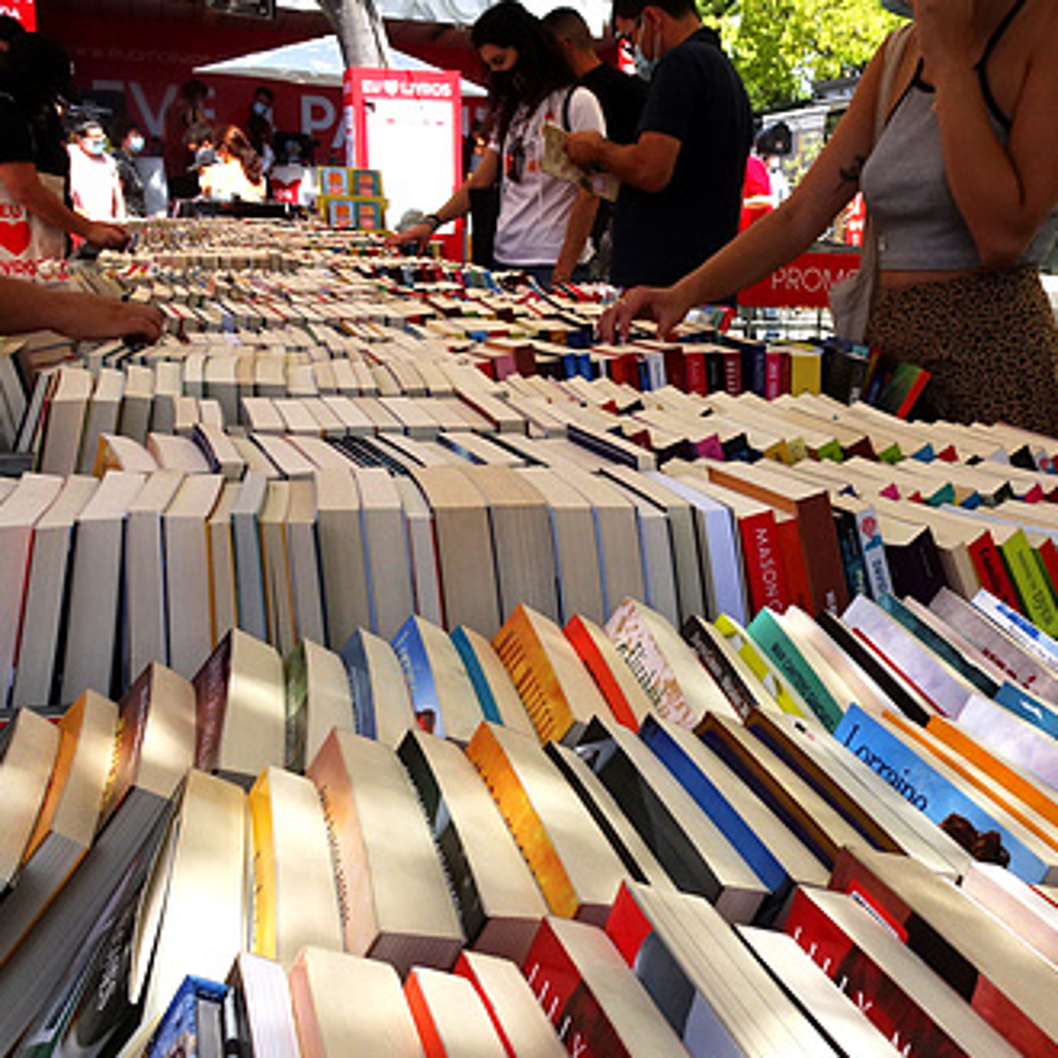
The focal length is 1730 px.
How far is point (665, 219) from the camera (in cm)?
388.0
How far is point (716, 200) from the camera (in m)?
3.873
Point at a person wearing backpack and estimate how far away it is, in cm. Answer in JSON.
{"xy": [524, 152], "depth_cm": 467.1}
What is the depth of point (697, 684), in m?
1.316
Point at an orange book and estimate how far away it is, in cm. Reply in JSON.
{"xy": [524, 819], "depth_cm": 105.3}
